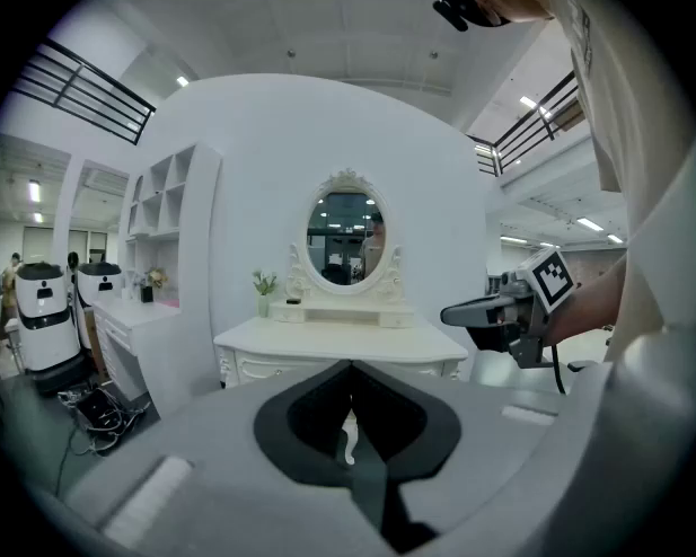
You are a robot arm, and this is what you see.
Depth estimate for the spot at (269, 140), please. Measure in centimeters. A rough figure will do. It's roughly 99 centimeters from the lens.
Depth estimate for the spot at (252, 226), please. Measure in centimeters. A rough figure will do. It's roughly 103 centimeters from the lens.
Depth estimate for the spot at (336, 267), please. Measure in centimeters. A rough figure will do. It's roughly 101 centimeters from the lens.
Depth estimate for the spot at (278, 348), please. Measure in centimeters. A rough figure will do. It's roughly 57 centimeters from the lens.
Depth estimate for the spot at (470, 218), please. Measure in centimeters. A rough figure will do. It's roughly 93 centimeters from the lens.
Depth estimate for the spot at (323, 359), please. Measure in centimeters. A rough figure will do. It's roughly 56 centimeters from the lens.
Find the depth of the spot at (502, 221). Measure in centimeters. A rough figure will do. Approximately 245 centimeters.
